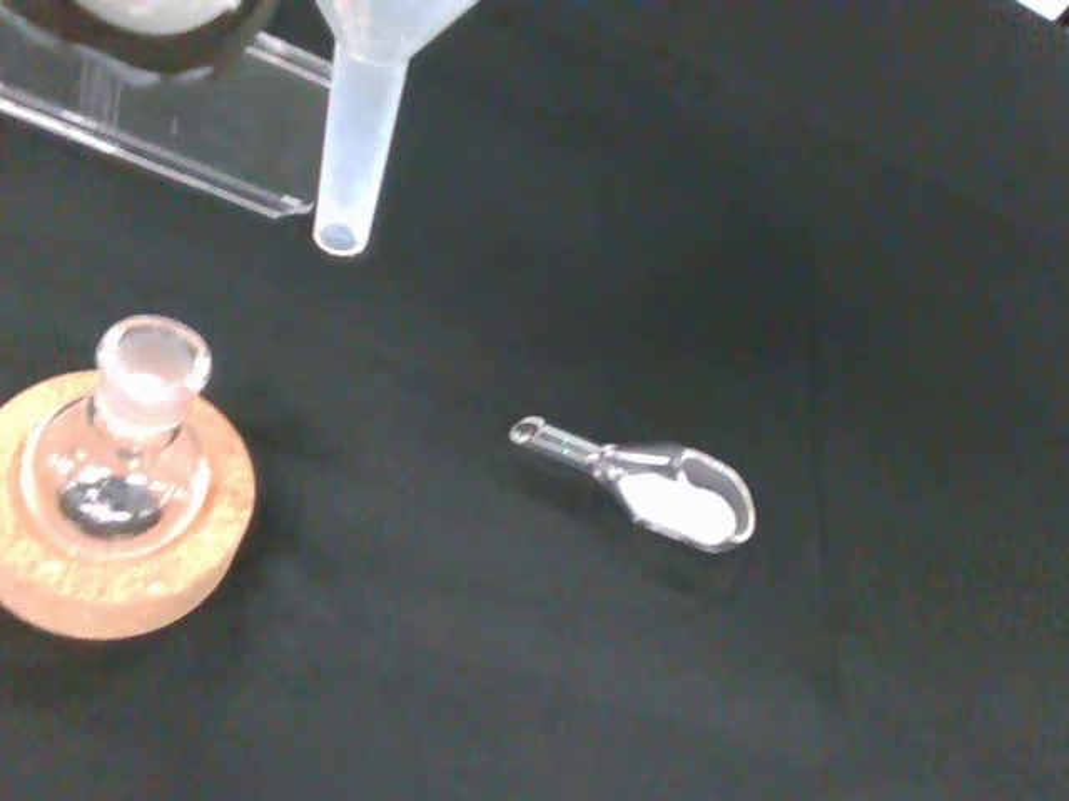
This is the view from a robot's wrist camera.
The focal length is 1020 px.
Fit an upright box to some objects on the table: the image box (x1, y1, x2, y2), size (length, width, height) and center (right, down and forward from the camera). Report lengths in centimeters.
glass weighing scoop: [509, 417, 757, 552], [10.7, 2.8, 2.2], [4.2, 3.3, 41.4] cm

